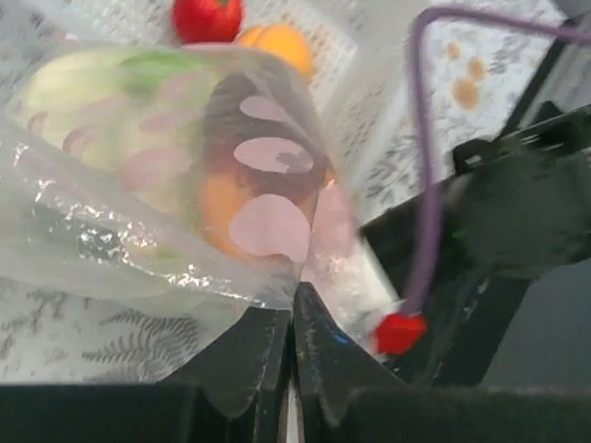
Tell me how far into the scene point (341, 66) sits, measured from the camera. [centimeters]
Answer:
60.3 cm
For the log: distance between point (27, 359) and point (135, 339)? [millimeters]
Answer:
85 mm
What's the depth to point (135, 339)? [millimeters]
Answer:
473 mm
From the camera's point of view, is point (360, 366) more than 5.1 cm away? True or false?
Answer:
True
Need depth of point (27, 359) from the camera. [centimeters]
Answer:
43.7 cm
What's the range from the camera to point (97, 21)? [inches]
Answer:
19.8 in
